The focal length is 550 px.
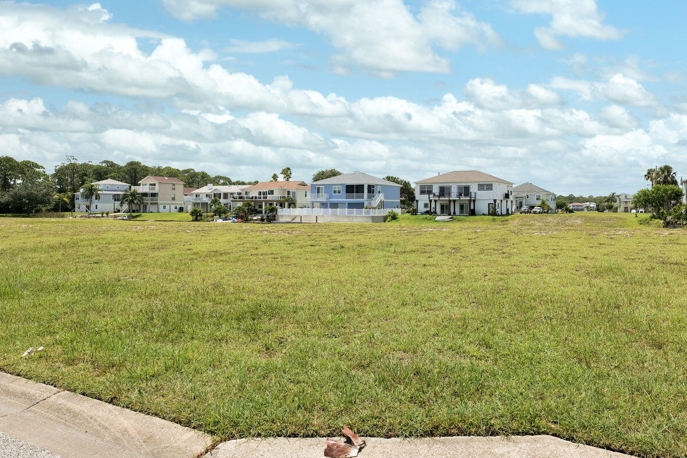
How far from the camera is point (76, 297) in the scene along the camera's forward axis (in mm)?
10570

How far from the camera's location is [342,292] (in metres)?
10.4

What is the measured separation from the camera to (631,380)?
521cm

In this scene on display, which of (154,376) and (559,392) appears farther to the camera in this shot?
(154,376)

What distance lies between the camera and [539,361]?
593cm

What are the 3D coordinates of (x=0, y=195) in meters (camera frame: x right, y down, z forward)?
(-46.59, -4.85, 84.07)

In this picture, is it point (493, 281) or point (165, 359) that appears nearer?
point (165, 359)

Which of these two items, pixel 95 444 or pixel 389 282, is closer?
pixel 95 444

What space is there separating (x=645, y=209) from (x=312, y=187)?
143 ft

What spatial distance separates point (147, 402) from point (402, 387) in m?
2.35

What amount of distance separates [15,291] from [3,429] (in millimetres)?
6798

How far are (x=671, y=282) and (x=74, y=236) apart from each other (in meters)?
24.8

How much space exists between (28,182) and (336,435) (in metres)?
91.1

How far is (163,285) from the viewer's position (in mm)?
11854

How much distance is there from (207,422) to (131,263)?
38.1ft

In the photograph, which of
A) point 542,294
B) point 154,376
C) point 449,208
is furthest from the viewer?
point 449,208

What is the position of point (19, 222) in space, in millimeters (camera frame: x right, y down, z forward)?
(-25143, -659, 47995)

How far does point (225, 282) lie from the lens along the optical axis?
12.0 meters

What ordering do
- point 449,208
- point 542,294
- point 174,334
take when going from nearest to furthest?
point 174,334 < point 542,294 < point 449,208

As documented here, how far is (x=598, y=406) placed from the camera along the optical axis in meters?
4.66

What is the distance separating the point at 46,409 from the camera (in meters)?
5.68

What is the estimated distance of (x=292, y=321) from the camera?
27.3 feet

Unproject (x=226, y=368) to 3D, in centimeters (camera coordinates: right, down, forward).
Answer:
(-120, 148, 627)
